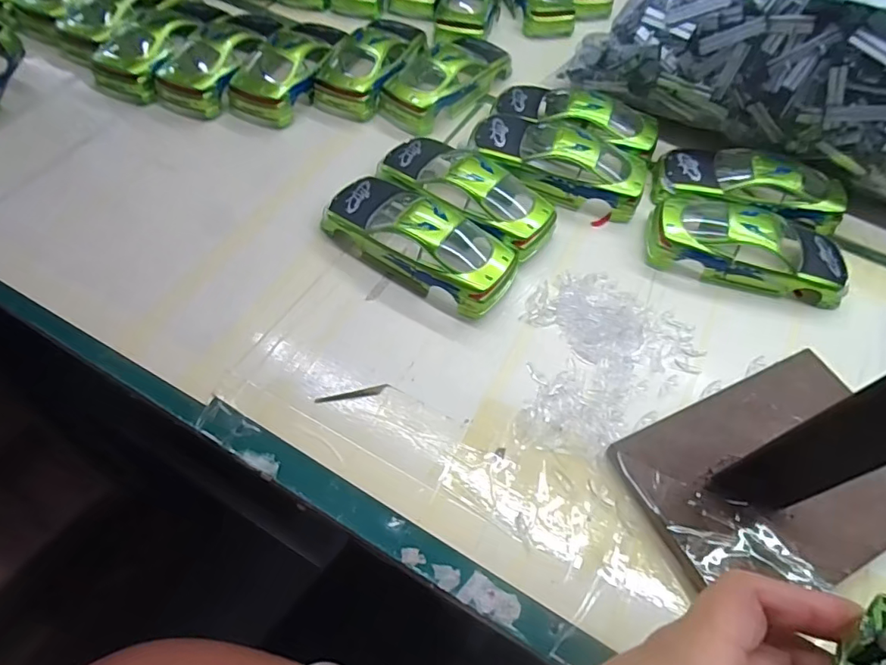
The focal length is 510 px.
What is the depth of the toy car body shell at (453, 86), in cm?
41.5
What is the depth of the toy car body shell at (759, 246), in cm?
33.4
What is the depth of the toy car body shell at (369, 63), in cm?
42.3
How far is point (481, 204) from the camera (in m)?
0.33
